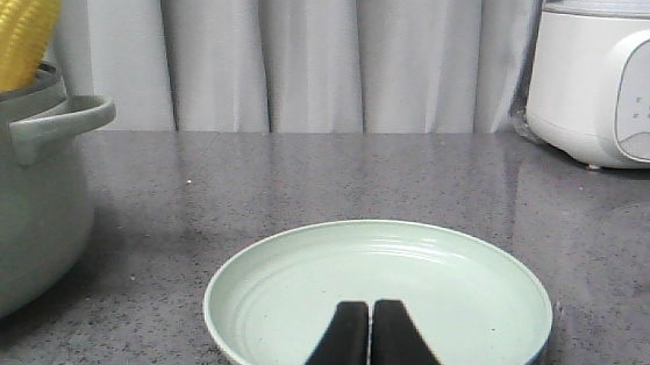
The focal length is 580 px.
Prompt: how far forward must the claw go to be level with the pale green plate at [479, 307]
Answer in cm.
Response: 21.2 centimeters.

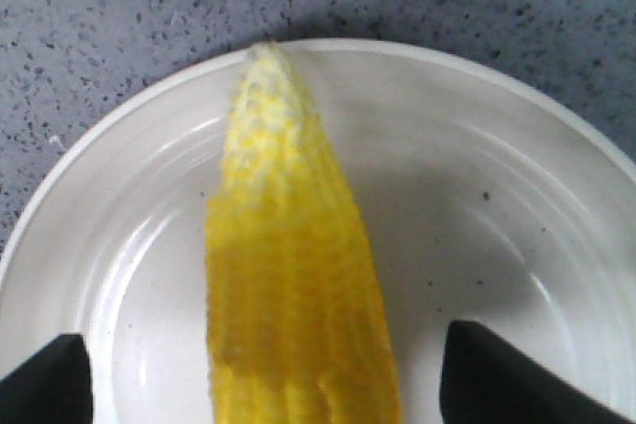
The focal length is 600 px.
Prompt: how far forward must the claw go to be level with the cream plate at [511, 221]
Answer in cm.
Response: 5.1 centimeters.

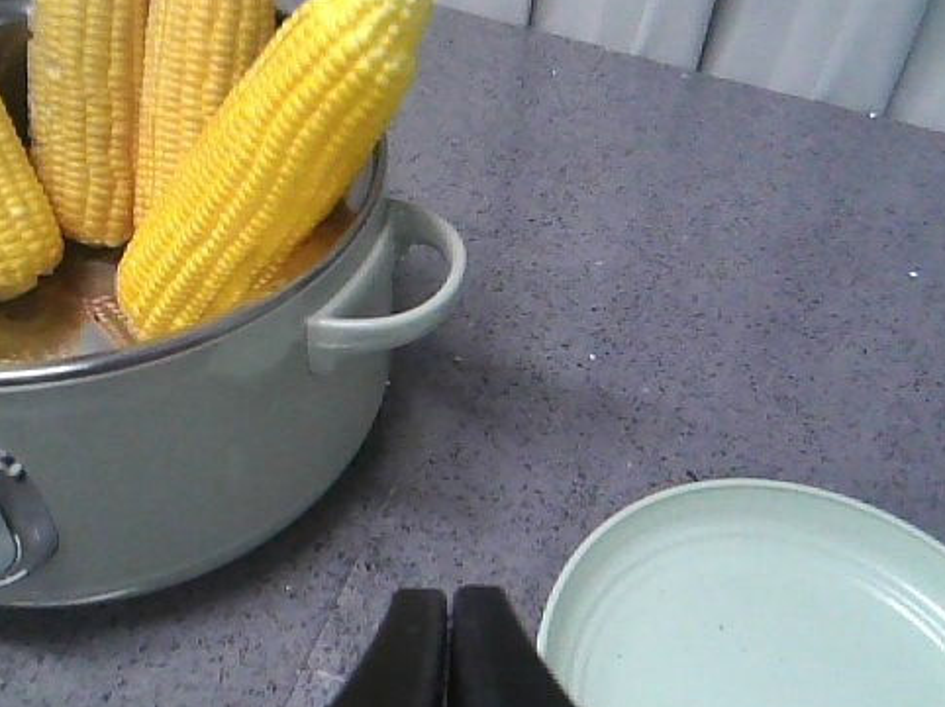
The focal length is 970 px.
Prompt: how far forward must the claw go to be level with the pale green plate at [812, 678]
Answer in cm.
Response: 21.0 centimeters.

